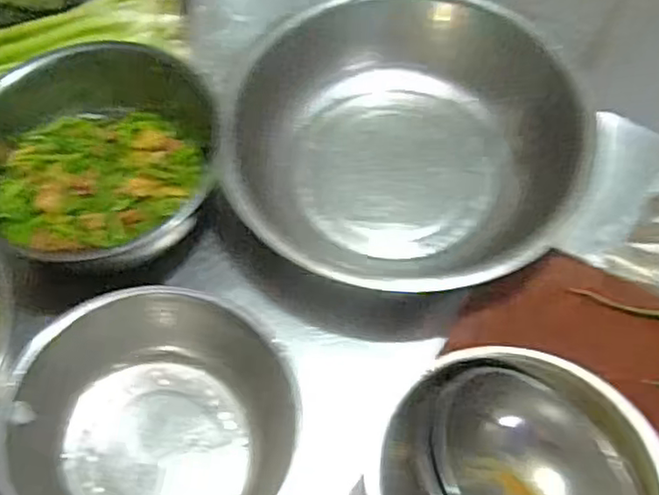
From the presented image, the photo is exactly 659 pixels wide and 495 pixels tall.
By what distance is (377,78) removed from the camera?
0.749 metres

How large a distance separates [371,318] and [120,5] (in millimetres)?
507

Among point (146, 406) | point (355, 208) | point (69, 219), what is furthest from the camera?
point (355, 208)

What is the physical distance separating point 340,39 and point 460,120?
0.158m

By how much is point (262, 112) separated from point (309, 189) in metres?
0.102

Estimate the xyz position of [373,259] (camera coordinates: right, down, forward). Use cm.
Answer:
(4.5, 1.4, 71.3)

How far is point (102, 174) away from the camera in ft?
2.305

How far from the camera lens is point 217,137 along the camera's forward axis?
0.665m

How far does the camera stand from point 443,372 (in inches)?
20.65

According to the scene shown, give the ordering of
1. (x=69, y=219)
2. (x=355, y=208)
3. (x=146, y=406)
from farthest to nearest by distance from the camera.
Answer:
(x=355, y=208)
(x=69, y=219)
(x=146, y=406)

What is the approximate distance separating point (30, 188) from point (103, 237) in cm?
10.8

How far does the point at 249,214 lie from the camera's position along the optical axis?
63.6 centimetres

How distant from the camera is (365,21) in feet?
2.405

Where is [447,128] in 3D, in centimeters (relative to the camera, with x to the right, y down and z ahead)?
(12.6, -12.9, 75.3)

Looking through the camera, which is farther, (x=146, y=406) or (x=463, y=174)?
(x=463, y=174)

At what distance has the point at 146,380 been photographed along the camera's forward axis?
0.617 m

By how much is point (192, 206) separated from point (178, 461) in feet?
0.822

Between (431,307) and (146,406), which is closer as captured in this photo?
(146,406)

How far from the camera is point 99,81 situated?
2.850 feet

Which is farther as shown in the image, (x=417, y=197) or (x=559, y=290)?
(x=417, y=197)

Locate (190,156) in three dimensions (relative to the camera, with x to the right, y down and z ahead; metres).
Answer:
(-0.161, -0.104, 0.743)

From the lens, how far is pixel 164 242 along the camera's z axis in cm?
68.5

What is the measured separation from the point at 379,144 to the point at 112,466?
0.448m
